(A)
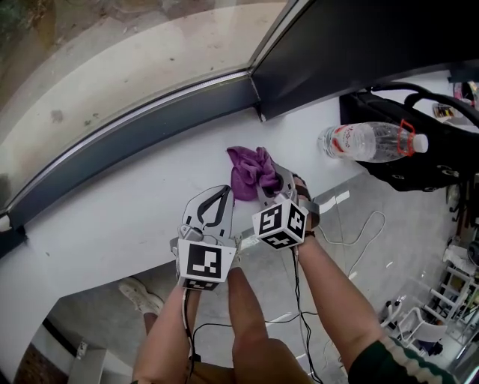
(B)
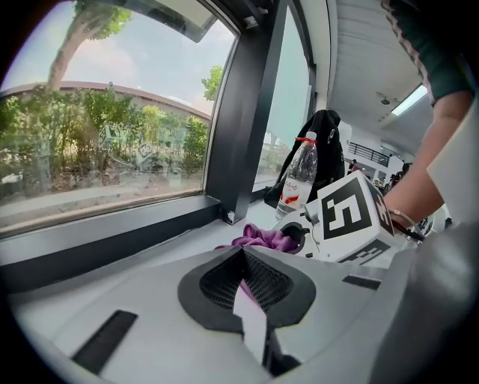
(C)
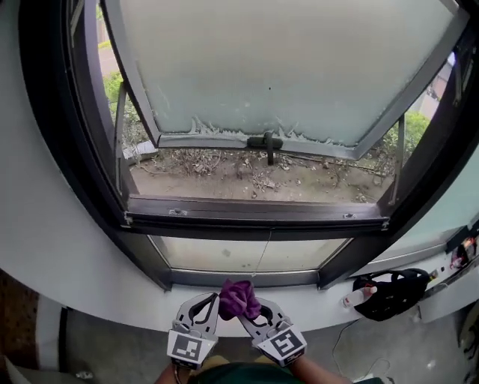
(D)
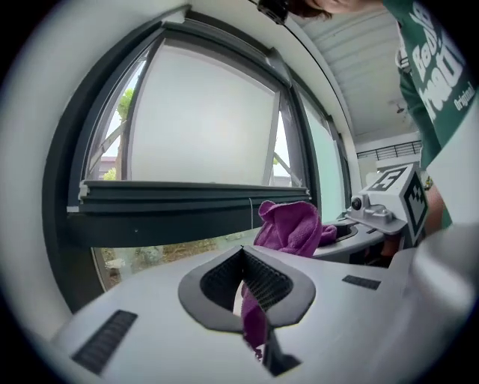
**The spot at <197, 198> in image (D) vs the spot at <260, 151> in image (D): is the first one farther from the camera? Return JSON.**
{"value": false}

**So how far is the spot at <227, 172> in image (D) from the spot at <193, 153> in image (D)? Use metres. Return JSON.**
{"value_m": 0.159}

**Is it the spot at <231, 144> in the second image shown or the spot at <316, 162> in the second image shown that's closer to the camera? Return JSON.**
{"value": "spot at <231, 144> in the second image shown"}

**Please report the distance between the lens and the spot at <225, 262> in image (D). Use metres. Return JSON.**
{"value_m": 0.077}

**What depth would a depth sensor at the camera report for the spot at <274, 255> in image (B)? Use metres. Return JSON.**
{"value_m": 0.084}

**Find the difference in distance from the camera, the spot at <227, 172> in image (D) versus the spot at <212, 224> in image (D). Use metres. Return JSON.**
{"value_m": 0.224}

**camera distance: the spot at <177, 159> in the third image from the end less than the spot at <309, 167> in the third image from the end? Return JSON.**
{"value": true}

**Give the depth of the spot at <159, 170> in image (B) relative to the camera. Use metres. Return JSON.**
{"value_m": 0.216}

